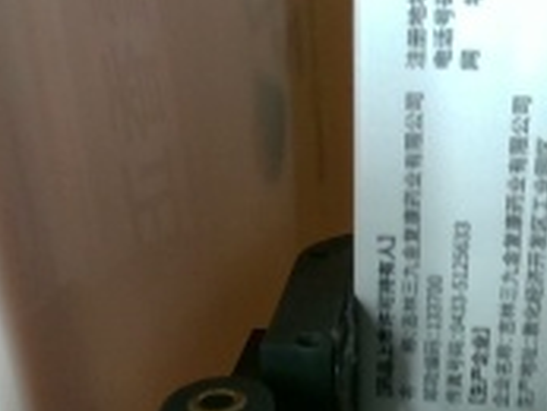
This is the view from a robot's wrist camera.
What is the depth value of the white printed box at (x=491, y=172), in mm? Around 67 millimetres.
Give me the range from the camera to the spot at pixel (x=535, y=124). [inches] Somewhere near 2.5 inches.
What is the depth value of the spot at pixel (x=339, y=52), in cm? 16.3 centimetres.
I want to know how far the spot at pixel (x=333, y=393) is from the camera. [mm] Looks like 70 millimetres.
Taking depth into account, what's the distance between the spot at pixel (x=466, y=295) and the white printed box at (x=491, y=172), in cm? About 1.4 centimetres.
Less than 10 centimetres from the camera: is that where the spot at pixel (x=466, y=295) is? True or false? True.
